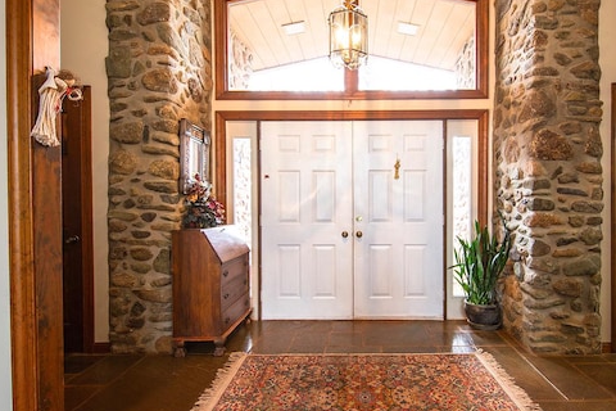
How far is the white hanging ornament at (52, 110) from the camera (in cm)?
159.3
